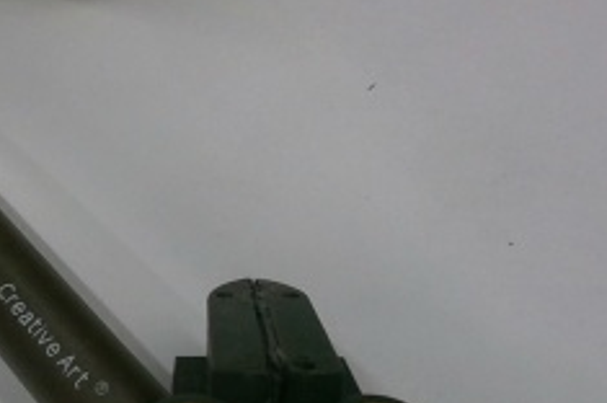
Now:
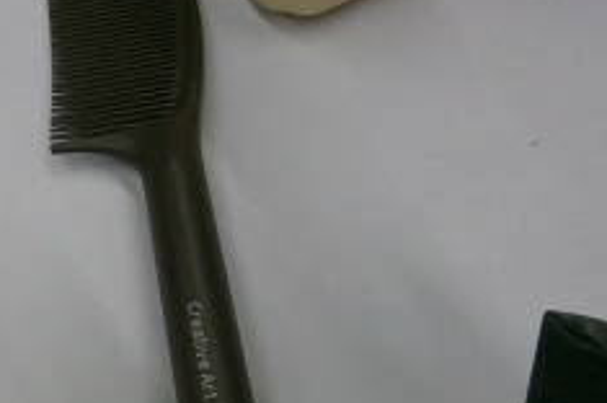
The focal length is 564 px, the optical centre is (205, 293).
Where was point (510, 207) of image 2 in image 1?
[352, 160]
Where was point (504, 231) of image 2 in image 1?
[349, 186]
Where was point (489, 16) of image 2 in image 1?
out of view
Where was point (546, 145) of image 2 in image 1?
[385, 88]
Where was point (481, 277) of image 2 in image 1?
[327, 243]
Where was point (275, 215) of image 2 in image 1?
[63, 203]
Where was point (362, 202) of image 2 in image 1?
[174, 174]
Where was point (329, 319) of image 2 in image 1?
[139, 320]
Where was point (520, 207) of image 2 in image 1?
[364, 158]
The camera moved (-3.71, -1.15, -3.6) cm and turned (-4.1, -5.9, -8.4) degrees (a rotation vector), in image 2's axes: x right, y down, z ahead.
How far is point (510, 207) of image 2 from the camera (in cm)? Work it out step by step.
In image 1: (352, 160)
Lens distortion: small
Corrected for the turn = (352, 160) rotated by (4.1, 5.9, 8.4) degrees = (441, 140)
Shift in x = 441 - 510 = -69 px
Pixels from centre = 441 - 205 = 236 px
Depth = (focal length · move right - pixels from centre · move ahead) / shift = (564 · (-3.71) - 236 · (-3.6)) / (-69) = (-2092.44 - (-849.6)) / (-69) = -1242.84 / (-69) = 18.0 cm
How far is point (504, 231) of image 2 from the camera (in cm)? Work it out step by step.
In image 1: (349, 186)
Lens distortion: small
Corrected for the turn = (349, 186) rotated by (4.1, 5.9, 8.4) degrees = (433, 167)
Shift in x = 433 - 504 = -71 px
Pixels from centre = 433 - 205 = 228 px
Depth = (focal length · move right - pixels from centre · move ahead) / shift = (564 · (-3.71) - 228 · (-3.6)) / (-71) = (-2092.44 - (-820.8)) / (-71) = -1271.64 / (-71) = 17.9 cm
